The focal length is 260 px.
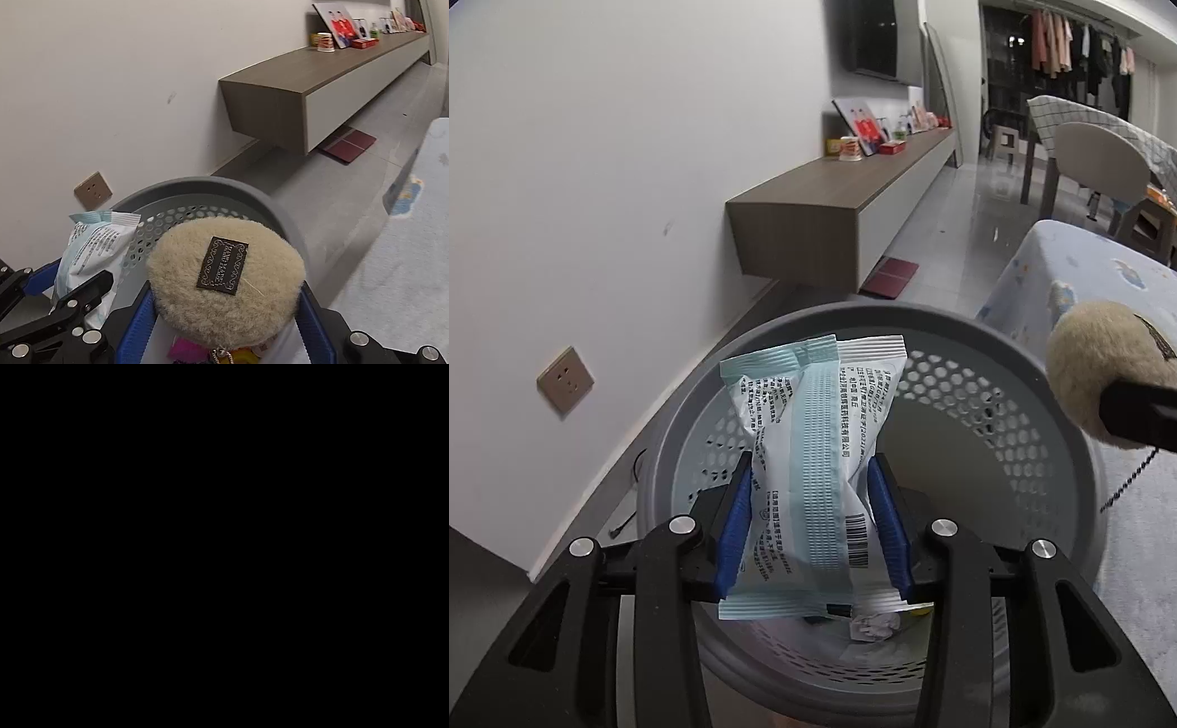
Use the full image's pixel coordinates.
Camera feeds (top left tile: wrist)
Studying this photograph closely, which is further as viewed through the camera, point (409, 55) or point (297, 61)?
point (409, 55)

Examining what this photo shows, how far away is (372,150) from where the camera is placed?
3.247ft

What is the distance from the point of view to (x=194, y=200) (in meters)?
0.316

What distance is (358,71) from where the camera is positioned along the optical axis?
0.796m

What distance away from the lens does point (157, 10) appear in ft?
1.951

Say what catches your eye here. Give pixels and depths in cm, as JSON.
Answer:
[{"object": "packet", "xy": [94, 251], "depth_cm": 17.0}]

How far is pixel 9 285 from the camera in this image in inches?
5.23

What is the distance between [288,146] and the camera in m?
0.776

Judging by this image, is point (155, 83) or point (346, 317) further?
point (155, 83)

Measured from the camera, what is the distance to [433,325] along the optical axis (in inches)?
5.21

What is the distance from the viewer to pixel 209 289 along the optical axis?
3.79 inches

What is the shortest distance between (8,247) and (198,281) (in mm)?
733

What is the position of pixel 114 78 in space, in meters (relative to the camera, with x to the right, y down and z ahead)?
(-0.284, -0.285, 0.605)

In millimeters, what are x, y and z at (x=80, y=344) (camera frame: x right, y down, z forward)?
(-45, 48, 59)

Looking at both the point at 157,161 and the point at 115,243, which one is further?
the point at 157,161

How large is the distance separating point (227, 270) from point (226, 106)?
838mm

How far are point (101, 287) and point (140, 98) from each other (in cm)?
61.9

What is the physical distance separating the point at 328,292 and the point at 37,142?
2.794ft
